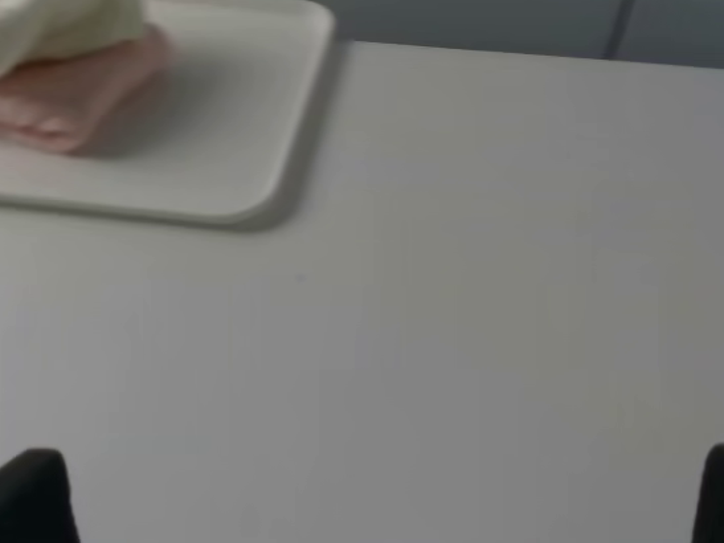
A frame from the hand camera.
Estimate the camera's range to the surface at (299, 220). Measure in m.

Approximately 0.513 metres.

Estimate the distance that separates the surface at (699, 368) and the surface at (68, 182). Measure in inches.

Close to 16.0 inches.

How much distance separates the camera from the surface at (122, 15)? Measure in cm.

Looks like 52.7 centimetres.

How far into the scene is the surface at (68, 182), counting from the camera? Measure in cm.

53.0 centimetres from the camera.

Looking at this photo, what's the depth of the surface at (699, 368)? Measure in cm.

I'd estimate 44.6 centimetres.

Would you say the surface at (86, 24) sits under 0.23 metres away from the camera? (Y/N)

N.

